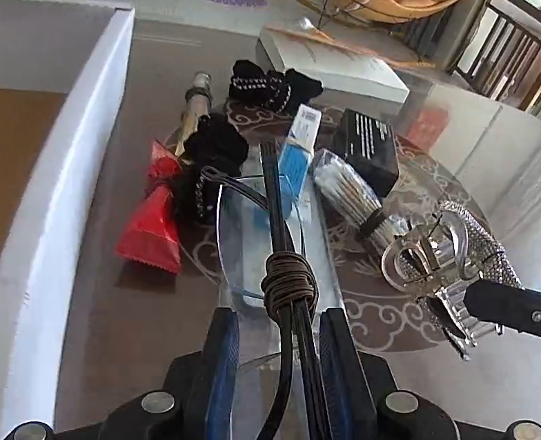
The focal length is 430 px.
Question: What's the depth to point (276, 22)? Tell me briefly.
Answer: Looks like 2.13m.

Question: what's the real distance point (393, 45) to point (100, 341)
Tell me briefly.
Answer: I get 2.67m.

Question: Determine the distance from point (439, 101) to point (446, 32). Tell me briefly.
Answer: It's about 2.17m.

